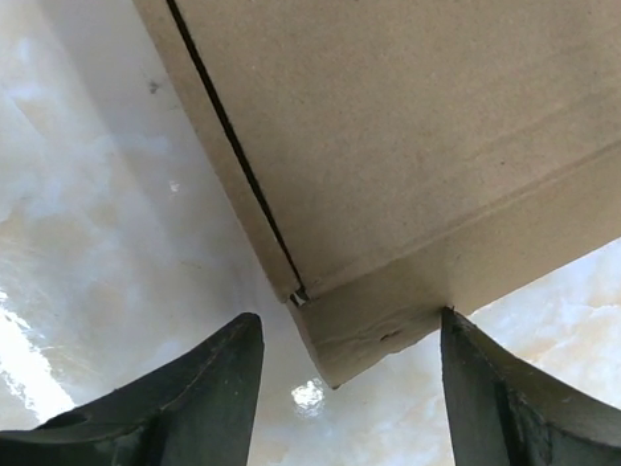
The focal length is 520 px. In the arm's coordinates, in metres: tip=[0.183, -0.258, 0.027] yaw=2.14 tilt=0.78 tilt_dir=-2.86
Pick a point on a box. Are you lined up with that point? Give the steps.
Box: at (432, 122)
Where the gripper would land if lowered vertically: (348, 325)
Offset right in the image ≈ 0.008 m
Offset up in the image ≈ 0.052 m
Image right, in the arm's axes = (cos(yaw), sin(yaw)) = (cos(2.14), sin(2.14)) = (-0.539, 0.842)
Image up, in the arm's axes = (-sin(yaw), cos(yaw)) = (-0.842, -0.539)
Move = offset right · image right + offset up · image up = 0.008 · (-0.539, 0.842) + 0.052 · (-0.842, -0.539) = (-0.048, -0.021) m
New position = tip + move = (0.183, -0.258) + (-0.048, -0.021) = (0.135, -0.279) m
Length of the move = √((-0.048)² + (-0.021)²) = 0.052 m
Lined up (within 0.02 m)? 0.052 ≥ 0.02, so no
